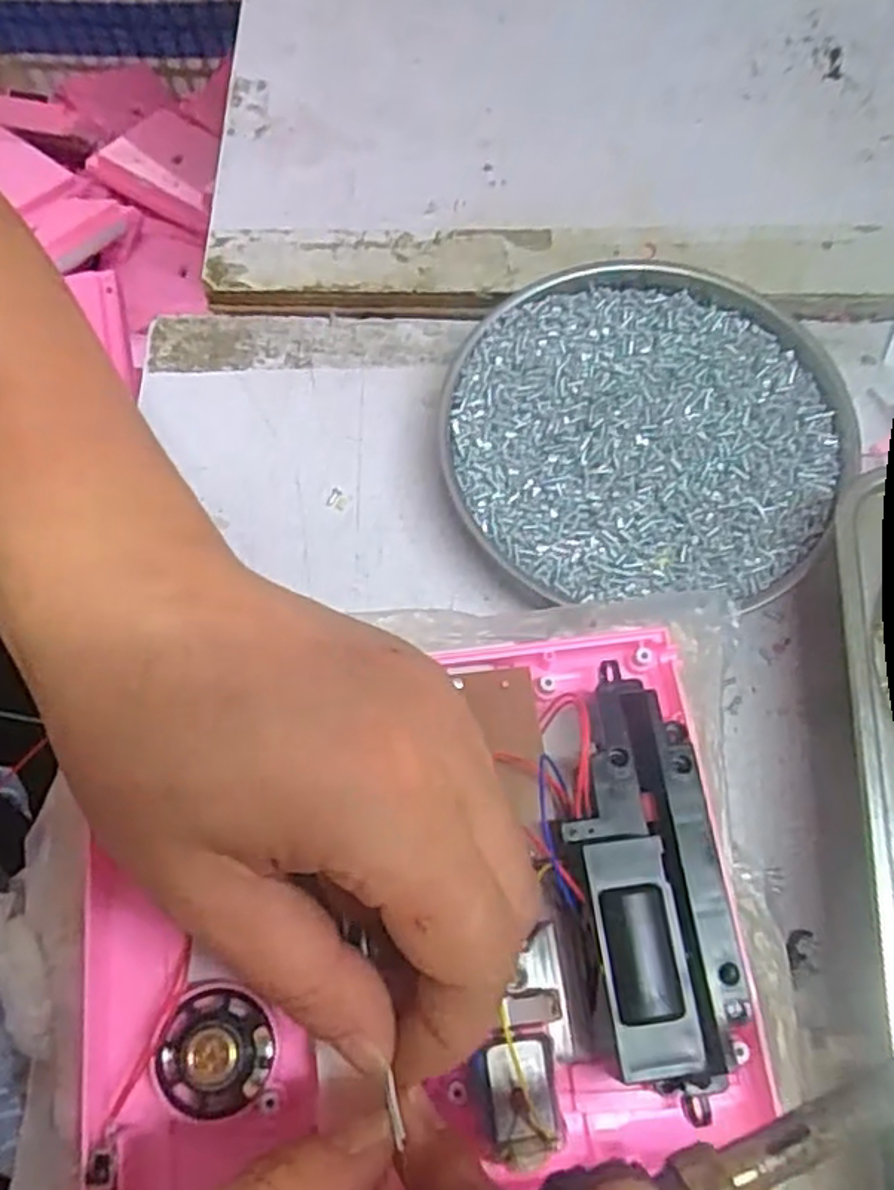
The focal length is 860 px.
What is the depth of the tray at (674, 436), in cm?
29.4
